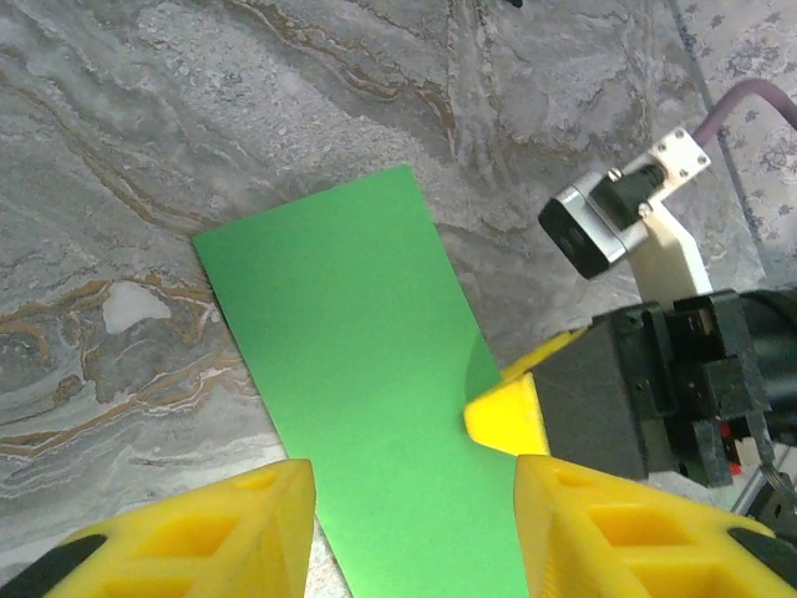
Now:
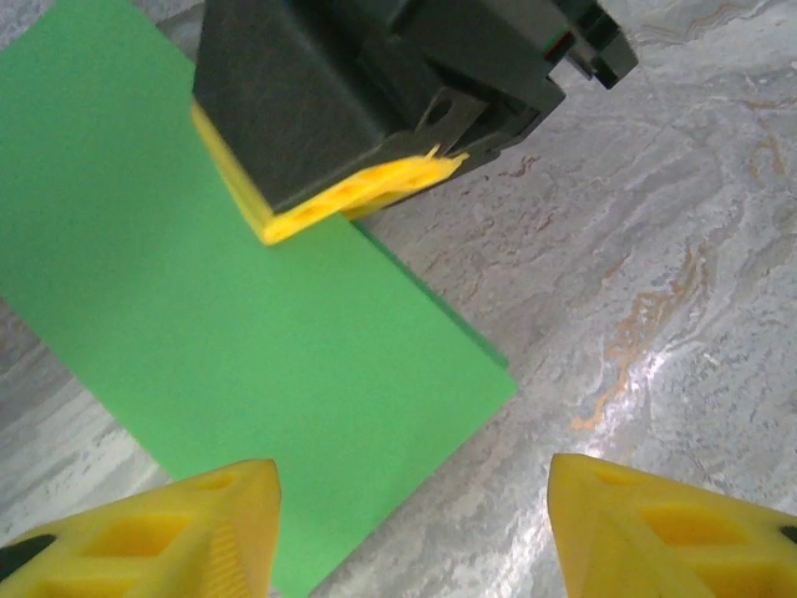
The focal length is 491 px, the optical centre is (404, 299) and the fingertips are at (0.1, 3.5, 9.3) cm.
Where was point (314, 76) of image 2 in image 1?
[621, 423]
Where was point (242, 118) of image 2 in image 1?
[562, 409]
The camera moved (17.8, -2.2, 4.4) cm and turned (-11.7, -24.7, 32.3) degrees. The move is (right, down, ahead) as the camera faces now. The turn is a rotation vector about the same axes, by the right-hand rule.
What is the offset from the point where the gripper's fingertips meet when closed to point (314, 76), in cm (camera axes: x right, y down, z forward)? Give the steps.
Same point in image 1: (621, 423)
Lens distortion: small
Without the rotation = (621, 423) rotated by (11.7, 24.7, -32.3) degrees = (966, 91)
Parallax in x = 966 - 314 = 652 px
Pixels from centre = 966 - 404 = 562 px
Depth = (focal length * move right - pixels from centre * move ahead) / parallax = (491 * 17.8 - 562 * 4.4) / 652 = (8739.8 - 2472.8) / 652 = 6267 / 652 = 9.6 cm
Right of the camera = (x - centre x) * depth / focal length = (314 - 404) * 9.6 / 491 = -1.8 cm
Down from the camera = (y - centre y) * depth / focal length = (76 - 299) * 9.6 / 491 = -4.4 cm
From the fingertips = (right, down, depth) - fingertips = (-1.8, -4.4, 9.6) - (0.1, 3.5, 9.3) = (-1.9, -7.9, 0.3) cm
Is that point where the fingertips would close? no
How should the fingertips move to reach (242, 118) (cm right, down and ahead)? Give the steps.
Same point in image 1: (562, 409)
Lens distortion: small
Without the rotation = (562, 409) rotated by (11.7, 24.7, -32.3) degrees = (859, 126)
Parallax in x = 859 - 242 = 617 px
Pixels from centre = 859 - 404 = 455 px
Depth = (focal length * move right - pixels from centre * move ahead) / parallax = (491 * 17.8 - 455 * 4.4) / 617 = (8739.8 - 2002) / 617 = 6737.8 / 617 = 10.9 cm
Right of the camera = (x - centre x) * depth / focal length = (242 - 404) * 10.9 / 491 = -3.6 cm
Down from the camera = (y - centre y) * depth / focal length = (118 - 299) * 10.9 / 491 = -4.0 cm
From the fingertips = (right, down, depth) - fingertips = (-3.6, -4.0, 10.9) - (0.1, 3.5, 9.3) = (-3.7, -7.5, 1.6) cm
Is that point where the fingertips would close? no
